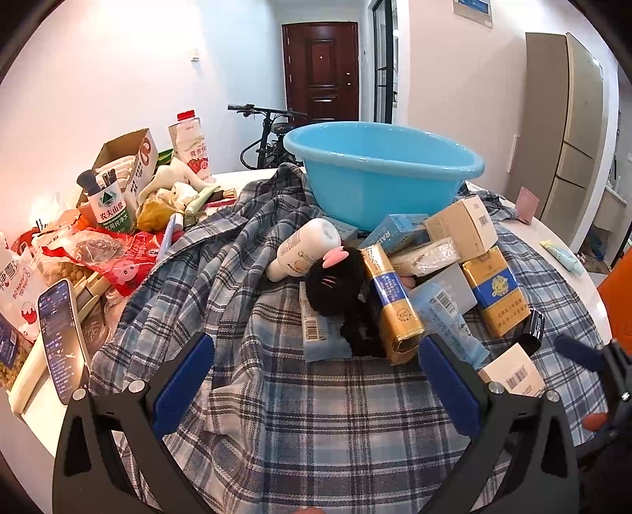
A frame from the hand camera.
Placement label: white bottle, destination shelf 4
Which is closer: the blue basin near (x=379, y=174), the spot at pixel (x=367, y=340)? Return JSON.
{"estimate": "spot at pixel (x=367, y=340)"}
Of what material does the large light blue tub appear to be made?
Plastic
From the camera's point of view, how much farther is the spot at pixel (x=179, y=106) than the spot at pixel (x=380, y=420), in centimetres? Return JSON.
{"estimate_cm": 73.8}
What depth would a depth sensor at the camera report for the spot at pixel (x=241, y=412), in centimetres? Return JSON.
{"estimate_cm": 13.4}
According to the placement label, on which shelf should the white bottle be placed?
The white bottle should be placed on shelf 4.
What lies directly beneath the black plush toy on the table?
A plaid cloth
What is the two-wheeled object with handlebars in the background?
A bicycle
